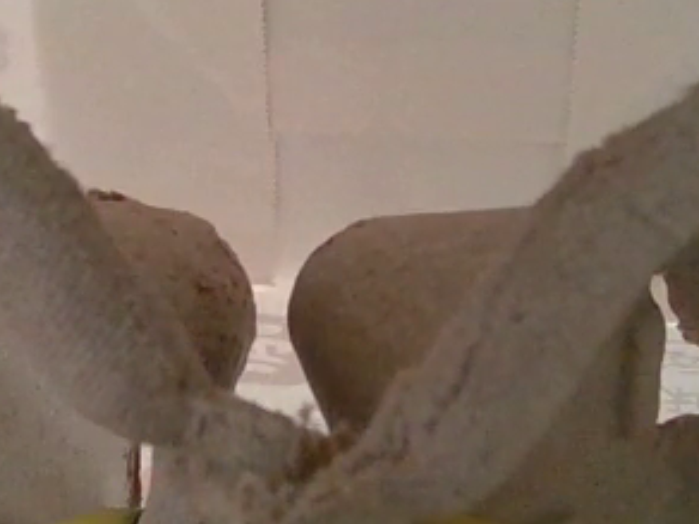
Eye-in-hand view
From where this photo was taken, how far away is the spot at [530, 415]? Answer in m. A rough figure will do.
Answer:
0.07 metres
Can you tell how far the spot at [415, 266] is from the camera? Answer in m. A rough figure will do.
Answer:
0.10 metres
Which sits further from the lens, the spot at [166, 242] or the spot at [463, 381]?
Answer:
The spot at [166, 242]
Tell me the distance between the camera and the spot at [642, 159]. Answer in m. A rough figure will do.
Answer:
0.07 metres
From this vantage point, how far off is the spot at [570, 455]? Answer in m. A rough figure will do.
Answer:
0.11 metres
how far is the spot at [642, 159] from the spot at [463, 381] in real life
Answer in m. A rough figure will do.
Answer:
0.02 metres
Depth to the spot at [633, 412], please. Answer in m. A rough figure will do.
Answer:
0.11 metres
